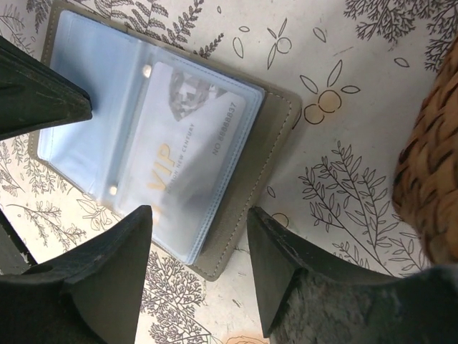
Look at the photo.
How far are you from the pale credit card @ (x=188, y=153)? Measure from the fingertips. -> 0.032m
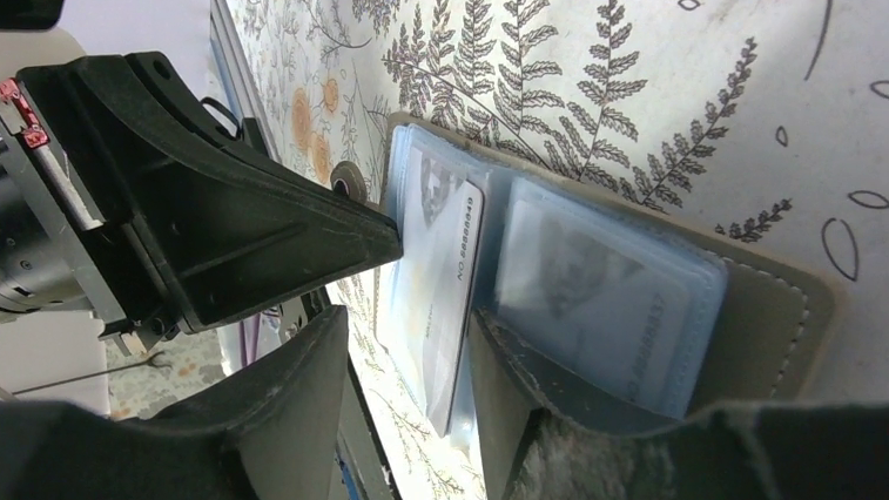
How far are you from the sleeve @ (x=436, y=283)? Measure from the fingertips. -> 0.021m
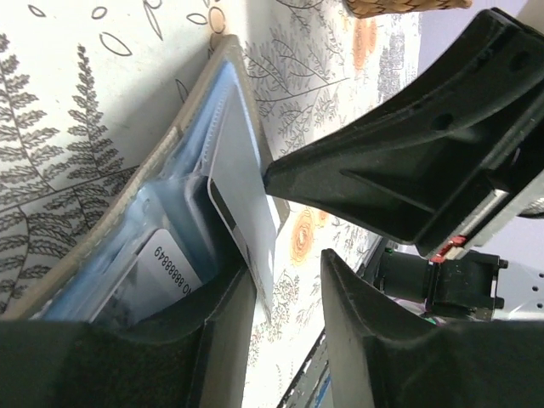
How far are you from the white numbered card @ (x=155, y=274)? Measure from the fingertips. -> 0.061m
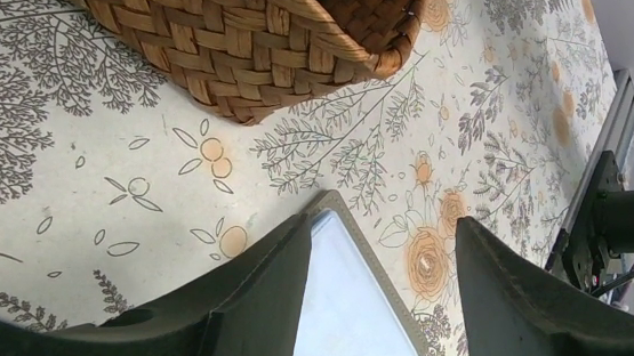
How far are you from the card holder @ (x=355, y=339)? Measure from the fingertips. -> 0.092m
